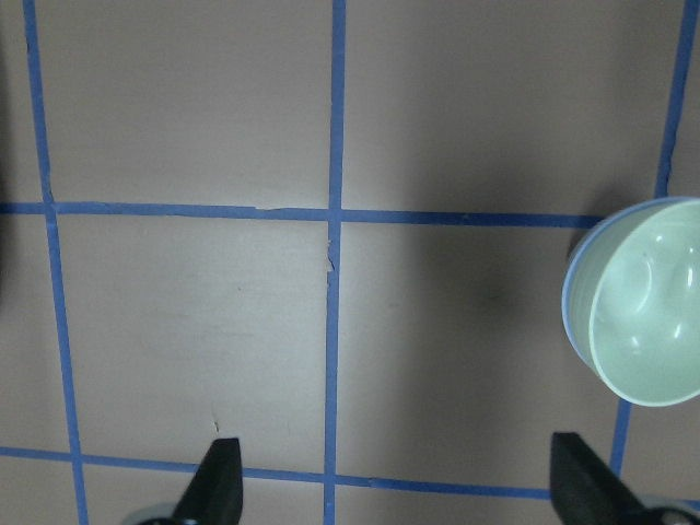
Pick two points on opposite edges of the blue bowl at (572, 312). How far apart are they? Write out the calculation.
Real size ~ 12.4 cm
Edge pixels: (630, 207), (630, 401)
Size in the image = 401 - 207 = 194 px
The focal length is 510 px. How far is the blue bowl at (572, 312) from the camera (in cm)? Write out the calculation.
Distance from the camera = focal length * real size / size in the image = 510 * 12.4 / 194 = 32.6 cm
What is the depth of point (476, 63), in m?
0.37
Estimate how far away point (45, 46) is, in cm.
39.5
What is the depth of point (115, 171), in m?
0.41
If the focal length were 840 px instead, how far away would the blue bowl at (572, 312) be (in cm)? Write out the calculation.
Distance from the camera = focal length * real size / size in the image = 840 * 12.4 / 194 = 53.7 cm
